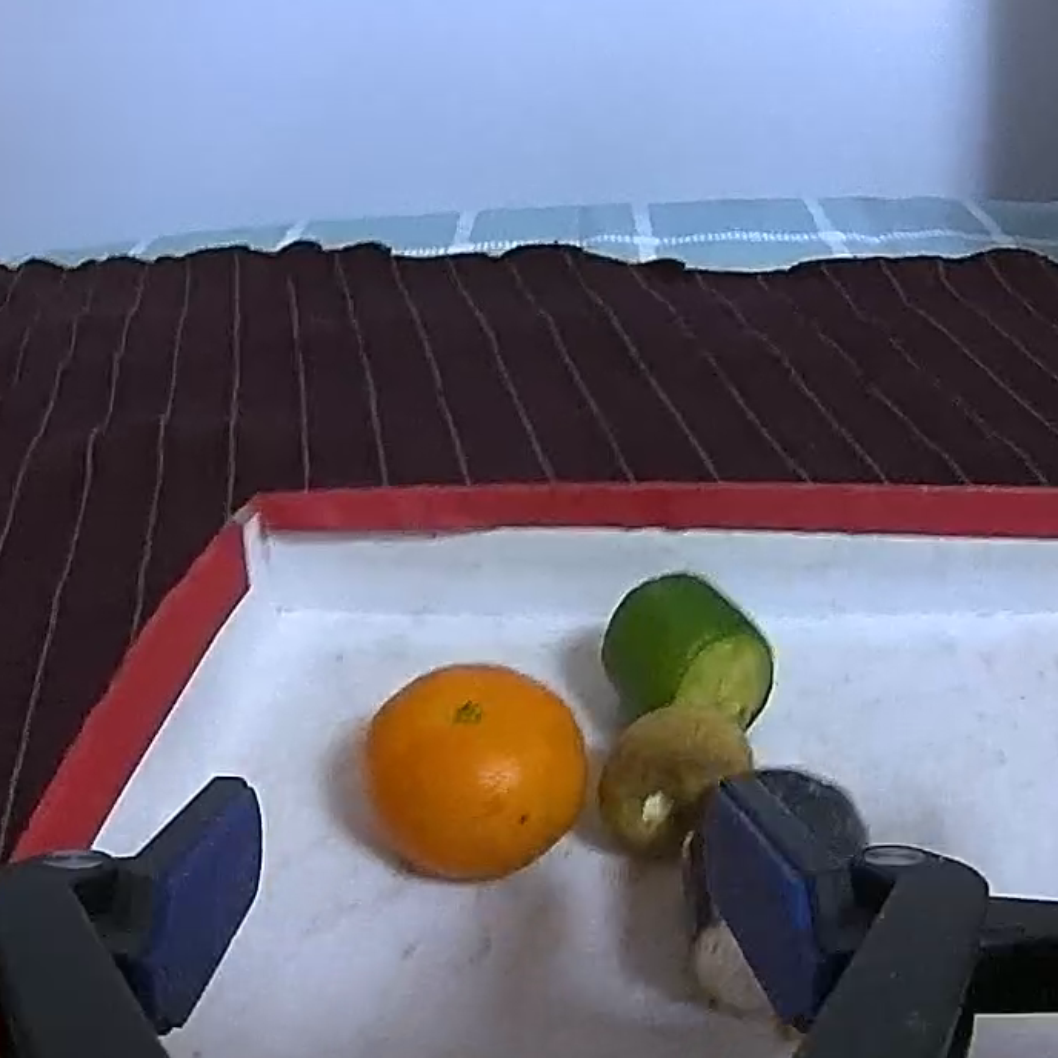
From the image, the width of the orange located at [475, 754] is estimated at 4.1 centimetres.
Measured in 3D, the distance from the orange located at [475, 754] to the green fruit located at [680, 643] is 5.1 centimetres.
